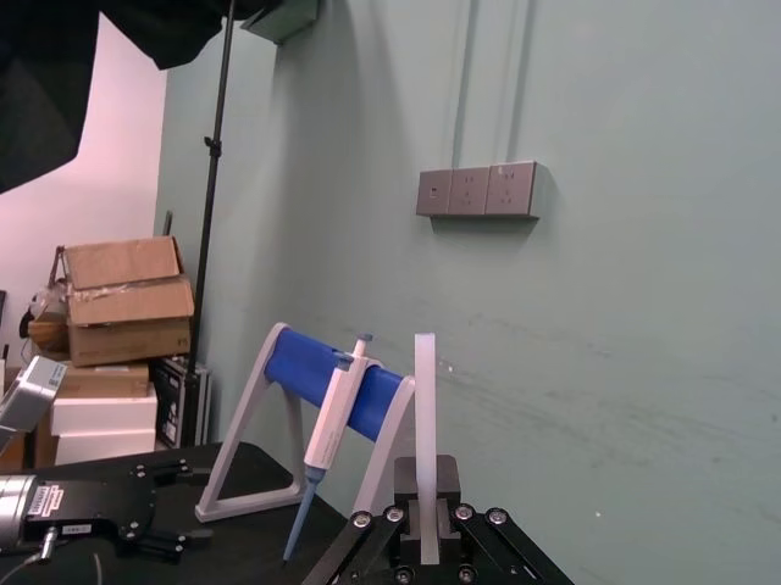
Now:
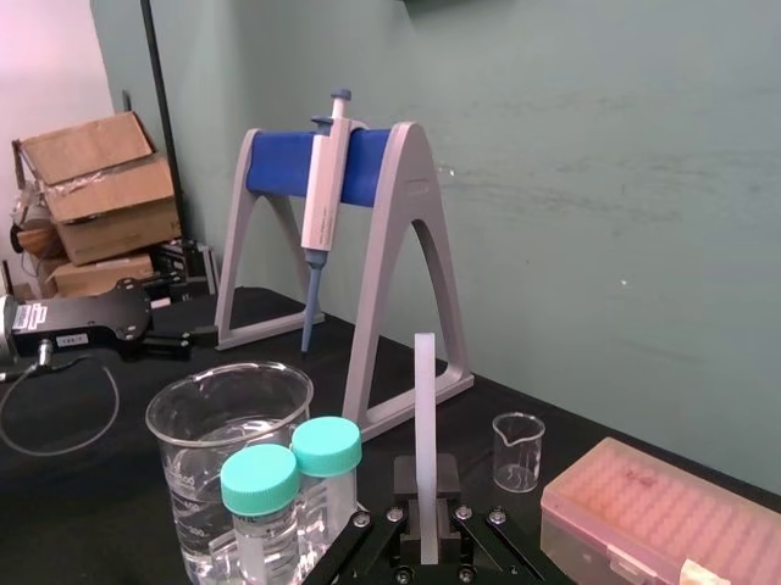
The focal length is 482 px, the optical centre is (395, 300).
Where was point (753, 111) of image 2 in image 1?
[714, 391]
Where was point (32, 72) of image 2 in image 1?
[94, 183]
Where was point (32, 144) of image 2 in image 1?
[74, 251]
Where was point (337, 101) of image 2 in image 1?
[359, 342]
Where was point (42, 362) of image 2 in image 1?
[44, 555]
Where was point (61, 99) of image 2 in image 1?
[111, 208]
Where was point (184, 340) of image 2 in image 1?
[179, 544]
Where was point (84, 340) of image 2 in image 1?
[87, 530]
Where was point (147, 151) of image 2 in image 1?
[175, 272]
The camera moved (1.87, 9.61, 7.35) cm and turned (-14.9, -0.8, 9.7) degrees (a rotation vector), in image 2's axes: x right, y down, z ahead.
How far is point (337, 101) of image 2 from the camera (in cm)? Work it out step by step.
In image 1: (359, 342)
Lens distortion: small
Without the rotation = (359, 342) rotated by (14.9, 0.8, -9.7) degrees = (362, 221)
Shift in y = 221 - 101 = 120 px
Pixels from centre = 221 - 300 = -79 px
Depth = (focal length · move down - pixels from centre · move ahead) / shift = (482 · 9.61 - (-79) · 7.35) / 120 = (4632.02 - (-580.65)) / 120 = 5212.67 / 120 = 43.4 cm
